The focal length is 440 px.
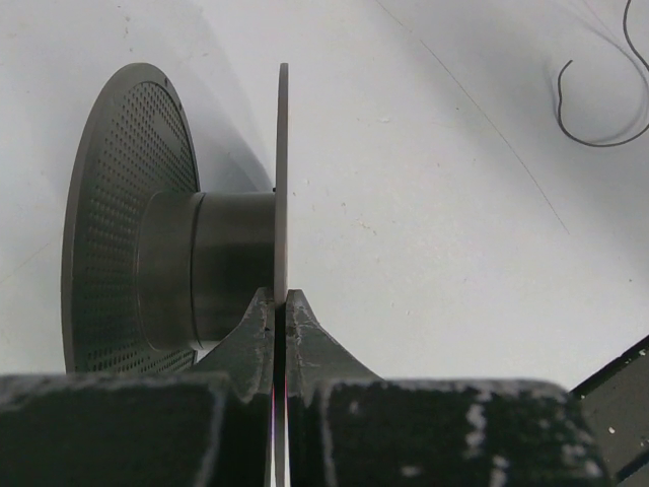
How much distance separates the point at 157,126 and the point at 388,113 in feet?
0.636

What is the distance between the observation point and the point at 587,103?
1.167 feet

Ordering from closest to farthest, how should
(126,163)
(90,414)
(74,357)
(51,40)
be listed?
1. (90,414)
2. (74,357)
3. (126,163)
4. (51,40)

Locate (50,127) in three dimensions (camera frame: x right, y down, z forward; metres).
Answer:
(-0.212, -0.090, 0.318)

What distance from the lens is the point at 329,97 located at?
33.9cm

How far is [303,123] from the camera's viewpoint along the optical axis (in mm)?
336

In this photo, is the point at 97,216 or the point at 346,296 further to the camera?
the point at 346,296

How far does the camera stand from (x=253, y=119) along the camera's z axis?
0.332 m

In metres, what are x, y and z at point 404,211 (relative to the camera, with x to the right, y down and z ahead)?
(0.059, -0.024, 0.336)

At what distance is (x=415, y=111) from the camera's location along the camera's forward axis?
13.53 inches

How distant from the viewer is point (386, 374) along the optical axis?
0.324m

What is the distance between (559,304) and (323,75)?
0.249 m

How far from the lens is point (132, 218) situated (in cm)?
17.6

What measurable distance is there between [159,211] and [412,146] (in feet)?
0.704

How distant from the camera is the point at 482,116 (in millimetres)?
348

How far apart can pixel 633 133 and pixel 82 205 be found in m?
0.393

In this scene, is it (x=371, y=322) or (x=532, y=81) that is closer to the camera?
(x=371, y=322)
